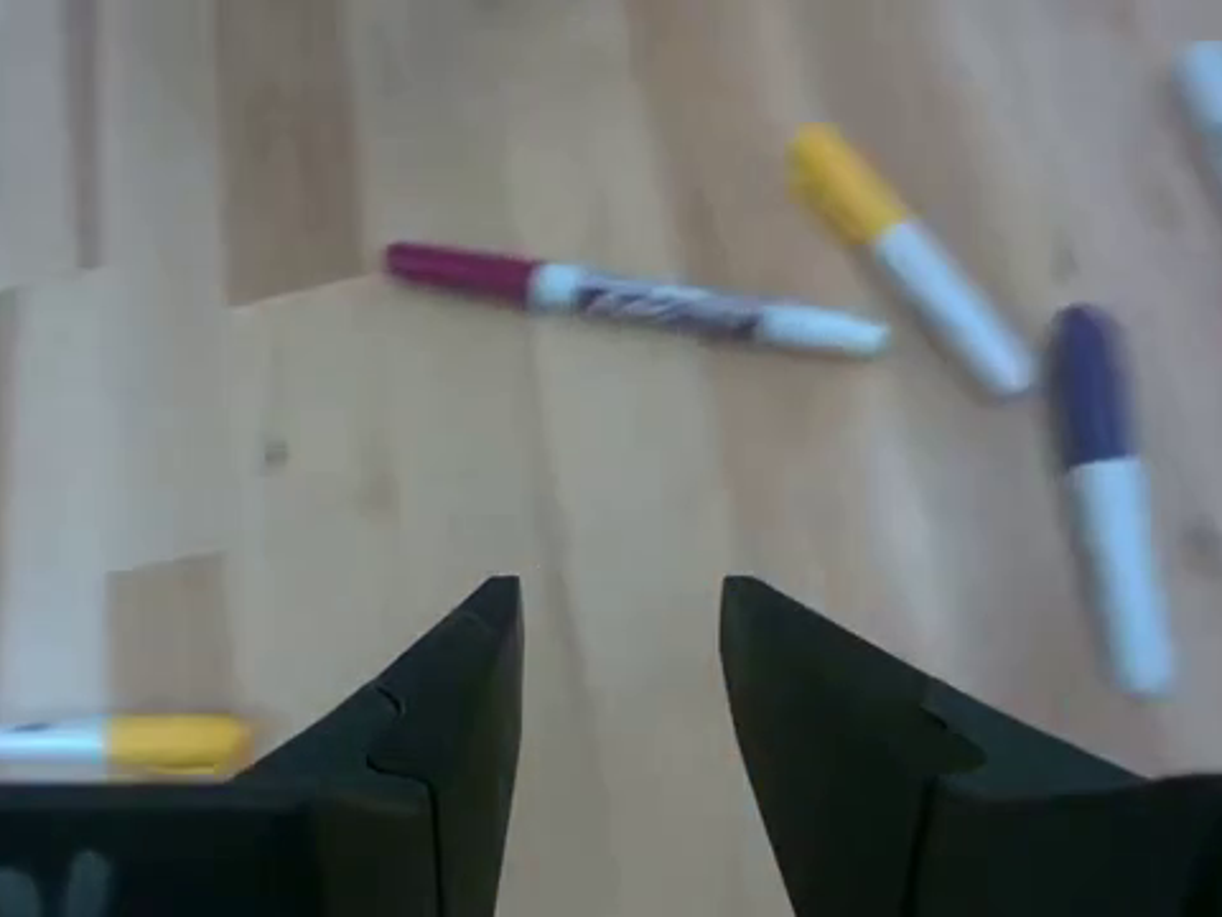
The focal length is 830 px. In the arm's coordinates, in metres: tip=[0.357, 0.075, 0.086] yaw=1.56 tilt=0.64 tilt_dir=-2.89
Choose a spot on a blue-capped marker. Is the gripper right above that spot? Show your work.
Blue-capped marker: at (1085, 360)
Where the gripper would land: (662, 638)
Offset right in the picture ~ 0.101 m
Offset up in the picture ~ 0.062 m
Picture right, in the arm's axes = (cos(yaw), sin(yaw)) = (cos(1.56), sin(1.56)) = (0.011, 1.000)
Picture up, in the arm's axes = (-sin(yaw), cos(yaw)) = (-1.000, 0.011)
Move = offset right * picture right + offset up * picture up = 0.101 * (0.011, 1.000) + 0.062 * (-1.000, 0.011) = (-0.061, 0.102) m
New position = tip + move = (0.357, 0.075) + (-0.061, 0.102) = (0.296, 0.177) m
Length of the move = sqrt((-0.061)**2 + 0.102**2) = 0.119 m
Lined up (within 0.02 m)? 0.119 >= 0.02, so no
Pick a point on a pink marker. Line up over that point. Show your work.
Pink marker: at (553, 289)
Where the gripper would land: (662, 638)
Offset right in the picture ~ -0.025 m
Offset up in the picture ~ 0.091 m
Picture right, in the arm's axes = (cos(yaw), sin(yaw)) = (cos(1.56), sin(1.56)) = (0.011, 1.000)
Picture up, in the arm's axes = (-sin(yaw), cos(yaw)) = (-1.000, 0.011)
Move = offset right * picture right + offset up * picture up = -0.025 * (0.011, 1.000) + 0.091 * (-1.000, 0.011) = (-0.091, -0.024) m
New position = tip + move = (0.357, 0.075) + (-0.091, -0.024) = (0.266, 0.051) m
Length of the move = sqrt((-0.091)**2 + (-0.024)**2) = 0.094 m
Lined up already (within 0.02 m)? 0.094 >= 0.02, so no
